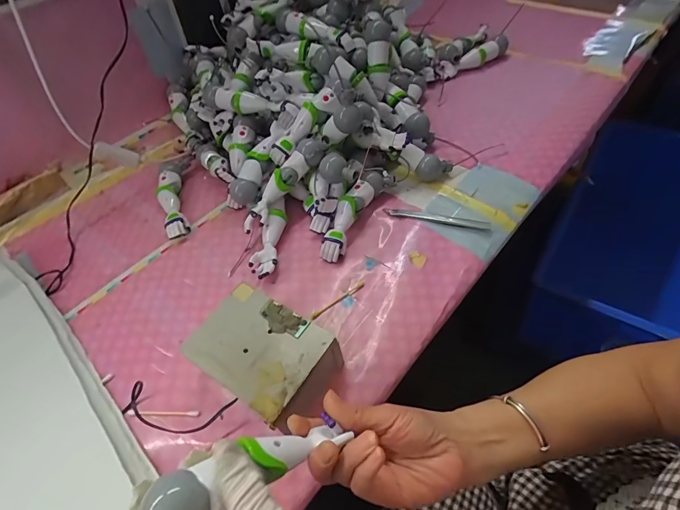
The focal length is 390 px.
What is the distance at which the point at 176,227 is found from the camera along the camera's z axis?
521 millimetres

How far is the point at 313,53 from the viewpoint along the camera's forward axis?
0.538m

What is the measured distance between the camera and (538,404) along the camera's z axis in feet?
1.104

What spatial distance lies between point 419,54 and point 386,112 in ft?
0.683

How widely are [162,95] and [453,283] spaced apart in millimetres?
589

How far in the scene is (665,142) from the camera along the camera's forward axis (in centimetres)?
94.6

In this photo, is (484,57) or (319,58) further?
(484,57)

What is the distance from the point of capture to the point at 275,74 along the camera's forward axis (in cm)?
52.6

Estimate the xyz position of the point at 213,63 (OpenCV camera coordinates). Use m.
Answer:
(-0.214, -0.323, 0.653)

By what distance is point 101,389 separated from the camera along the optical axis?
399 mm

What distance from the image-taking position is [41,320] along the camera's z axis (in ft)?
1.491

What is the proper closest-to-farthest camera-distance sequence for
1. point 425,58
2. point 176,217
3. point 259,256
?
point 259,256 → point 176,217 → point 425,58

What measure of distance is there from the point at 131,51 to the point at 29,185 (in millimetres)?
264

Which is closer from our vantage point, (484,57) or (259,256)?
(259,256)

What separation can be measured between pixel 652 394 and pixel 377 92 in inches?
18.89

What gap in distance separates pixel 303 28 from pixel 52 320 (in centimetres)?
52.1

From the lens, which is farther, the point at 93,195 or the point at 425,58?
the point at 425,58

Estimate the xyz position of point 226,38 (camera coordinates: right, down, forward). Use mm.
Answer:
(-188, -360, 642)

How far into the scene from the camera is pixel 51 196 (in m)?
0.607

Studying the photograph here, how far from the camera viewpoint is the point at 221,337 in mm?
369

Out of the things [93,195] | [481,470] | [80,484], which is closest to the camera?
[481,470]

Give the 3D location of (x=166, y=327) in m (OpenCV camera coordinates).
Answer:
(-0.199, 0.083, 0.445)

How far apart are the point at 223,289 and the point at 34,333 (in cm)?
22.0
